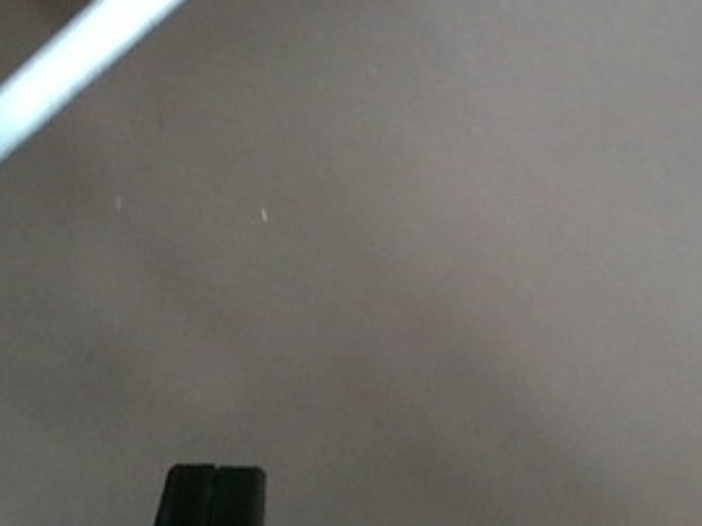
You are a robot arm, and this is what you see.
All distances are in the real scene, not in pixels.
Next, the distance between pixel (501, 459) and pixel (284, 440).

68 mm

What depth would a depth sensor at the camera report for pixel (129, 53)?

289 mm

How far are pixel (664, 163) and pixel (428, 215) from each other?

70 mm

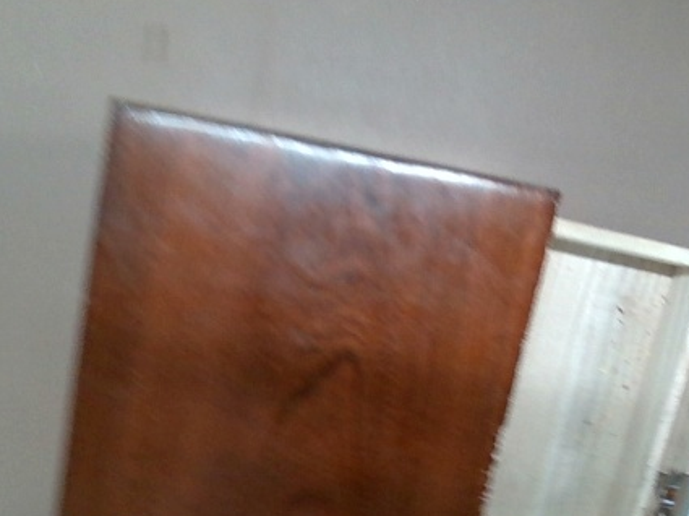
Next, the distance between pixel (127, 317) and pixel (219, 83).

273 mm

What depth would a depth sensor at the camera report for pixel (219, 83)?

564 mm

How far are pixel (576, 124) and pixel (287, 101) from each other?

254 mm

